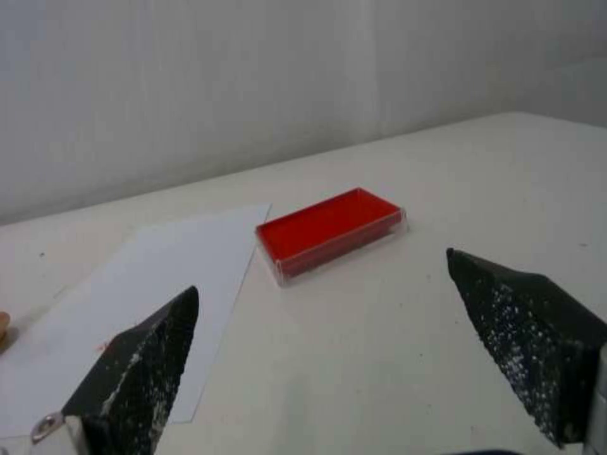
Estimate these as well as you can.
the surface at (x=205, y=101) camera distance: 622 mm
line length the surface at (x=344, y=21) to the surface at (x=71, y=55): 523 mm
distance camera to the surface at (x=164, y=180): 664 mm
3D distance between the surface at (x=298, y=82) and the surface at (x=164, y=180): 328 mm
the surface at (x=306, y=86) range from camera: 620 mm
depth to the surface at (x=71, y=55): 582 mm
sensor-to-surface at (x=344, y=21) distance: 579 mm
